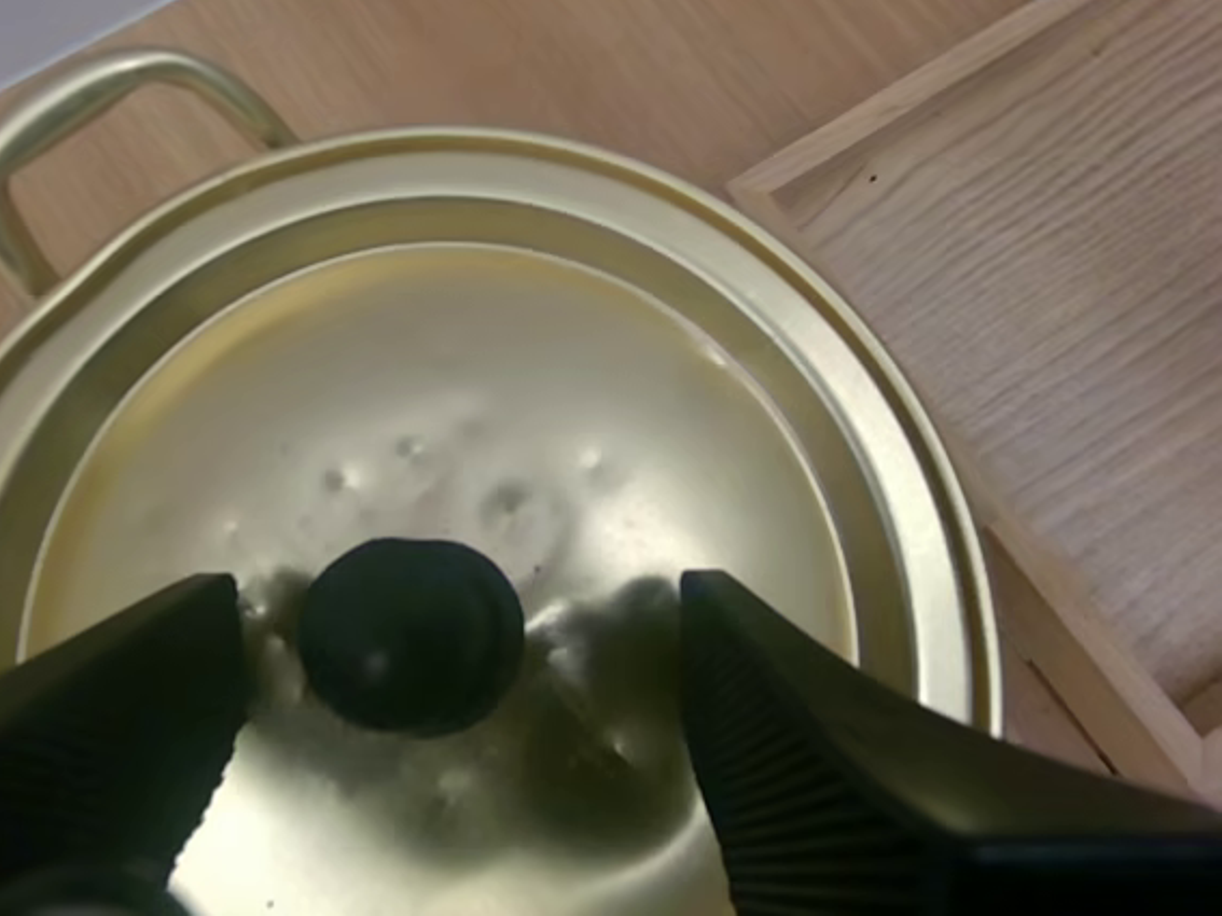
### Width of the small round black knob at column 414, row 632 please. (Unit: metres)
around 0.031 meters

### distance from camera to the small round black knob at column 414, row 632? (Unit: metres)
around 0.101 meters

